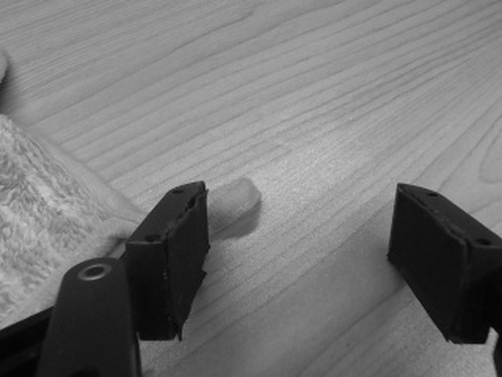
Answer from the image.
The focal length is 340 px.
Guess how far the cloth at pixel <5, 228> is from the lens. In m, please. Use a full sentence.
The camera depth at the cloth at pixel <5, 228> is 0.107 m.
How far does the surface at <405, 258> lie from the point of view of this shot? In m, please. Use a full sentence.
The z-distance from the camera to the surface at <405, 258> is 0.084 m.
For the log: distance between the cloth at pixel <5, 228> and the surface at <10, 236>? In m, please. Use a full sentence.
The cloth at pixel <5, 228> and the surface at <10, 236> are 0.003 m apart.
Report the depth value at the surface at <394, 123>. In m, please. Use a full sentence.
The z-distance from the camera to the surface at <394, 123> is 0.130 m.
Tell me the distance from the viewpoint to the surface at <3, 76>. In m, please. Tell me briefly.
The surface at <3, 76> sits 0.145 m from the camera.
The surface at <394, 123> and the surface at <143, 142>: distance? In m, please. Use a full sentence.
The vector from the surface at <394, 123> to the surface at <143, 142> has a length of 0.097 m.
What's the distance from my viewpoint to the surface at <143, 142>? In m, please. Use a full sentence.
The surface at <143, 142> has a depth from the camera of 0.130 m.
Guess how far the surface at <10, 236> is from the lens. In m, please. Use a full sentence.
Looking through the camera, the surface at <10, 236> is about 0.106 m away.
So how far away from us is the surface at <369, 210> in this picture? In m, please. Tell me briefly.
The surface at <369, 210> is at a depth of 0.112 m.
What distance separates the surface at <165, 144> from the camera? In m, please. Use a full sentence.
The surface at <165, 144> lies at roughly 0.129 m from the camera.
